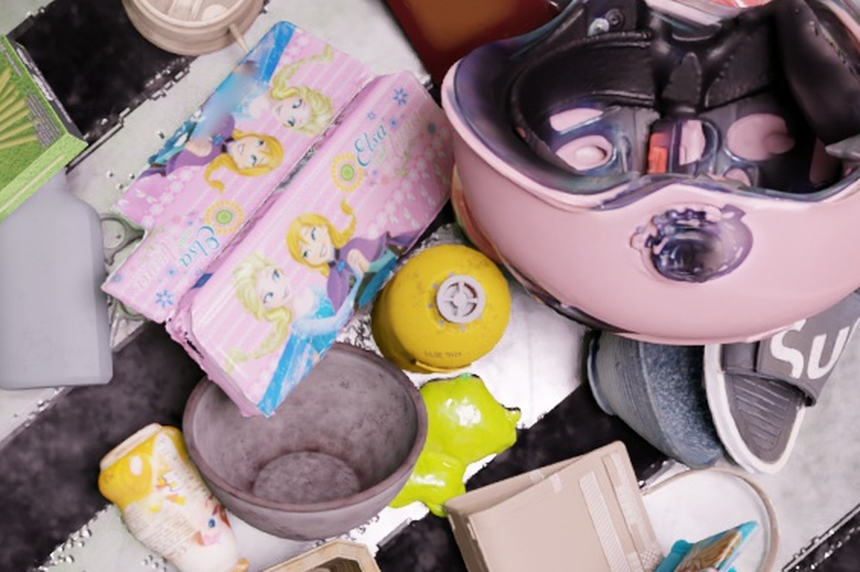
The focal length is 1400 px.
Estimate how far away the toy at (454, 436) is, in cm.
88.7
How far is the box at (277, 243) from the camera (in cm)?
83.1
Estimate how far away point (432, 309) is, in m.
0.783
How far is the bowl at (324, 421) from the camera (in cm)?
84.9
